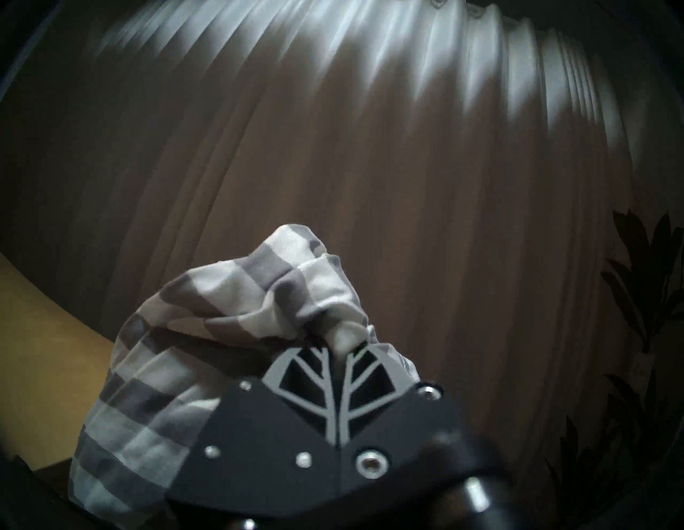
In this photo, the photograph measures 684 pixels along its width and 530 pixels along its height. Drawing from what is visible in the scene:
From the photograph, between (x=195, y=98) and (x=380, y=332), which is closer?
(x=380, y=332)

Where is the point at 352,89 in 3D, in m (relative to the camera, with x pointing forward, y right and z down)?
(1.116, 0.063, -0.790)

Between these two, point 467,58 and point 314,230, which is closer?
point 314,230

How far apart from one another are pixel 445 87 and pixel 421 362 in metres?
1.179

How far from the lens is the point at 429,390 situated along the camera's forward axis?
0.245 feet

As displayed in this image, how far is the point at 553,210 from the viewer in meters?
0.942

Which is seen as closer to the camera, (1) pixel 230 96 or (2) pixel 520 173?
(2) pixel 520 173

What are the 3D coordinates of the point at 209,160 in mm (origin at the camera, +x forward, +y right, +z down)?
(1044, -542, -429)

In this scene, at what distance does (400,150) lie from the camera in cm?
105.4

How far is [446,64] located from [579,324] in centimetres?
127.4

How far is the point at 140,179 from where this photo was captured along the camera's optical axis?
1054 mm

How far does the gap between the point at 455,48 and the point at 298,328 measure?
1.590 m

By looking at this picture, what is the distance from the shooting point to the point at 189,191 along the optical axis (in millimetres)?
1031

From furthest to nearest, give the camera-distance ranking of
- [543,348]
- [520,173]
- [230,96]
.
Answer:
[230,96] → [520,173] → [543,348]

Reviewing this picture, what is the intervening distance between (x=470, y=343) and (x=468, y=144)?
31.34 inches

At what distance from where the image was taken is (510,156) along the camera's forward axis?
39.43 inches

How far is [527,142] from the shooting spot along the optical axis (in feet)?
3.283

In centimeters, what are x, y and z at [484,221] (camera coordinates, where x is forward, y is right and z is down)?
(95.6, 55.9, -16.0)

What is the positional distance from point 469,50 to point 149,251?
181.5 centimetres

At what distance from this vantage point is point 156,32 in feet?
4.158

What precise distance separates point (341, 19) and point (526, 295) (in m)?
1.622

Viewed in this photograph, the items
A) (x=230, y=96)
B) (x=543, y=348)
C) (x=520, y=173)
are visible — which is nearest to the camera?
(x=543, y=348)

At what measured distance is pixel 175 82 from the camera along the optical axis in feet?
3.788
